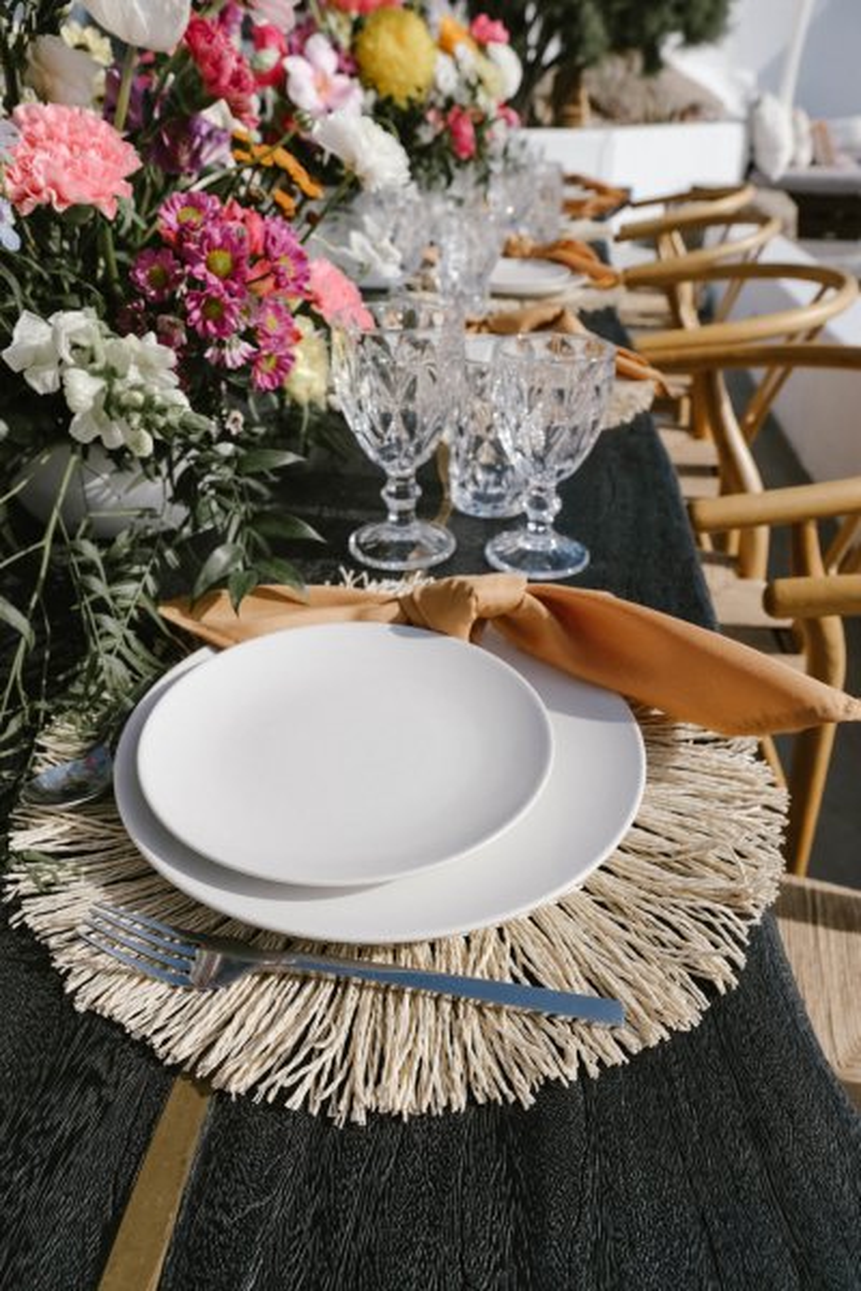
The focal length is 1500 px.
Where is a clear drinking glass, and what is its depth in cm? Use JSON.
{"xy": [399, 422], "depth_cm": 94.9}
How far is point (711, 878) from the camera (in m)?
0.665
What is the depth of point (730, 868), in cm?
67.1
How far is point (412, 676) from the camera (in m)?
0.764
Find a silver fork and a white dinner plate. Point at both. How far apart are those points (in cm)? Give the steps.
Silver fork: at (240, 960), depth: about 62.7 cm
White dinner plate: at (463, 883), depth: about 64.3 cm
Gap in the image plane: about 9.8 cm
Depth gap = 64.3 - 62.7 = 1.6 cm
Distance = sqrt(gap in the image plane^2 + depth gap^2) = sqrt(9.8^2 + 1.6^2) = 9.9 cm
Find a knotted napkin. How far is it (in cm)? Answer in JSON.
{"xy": [569, 328], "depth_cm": 133.3}
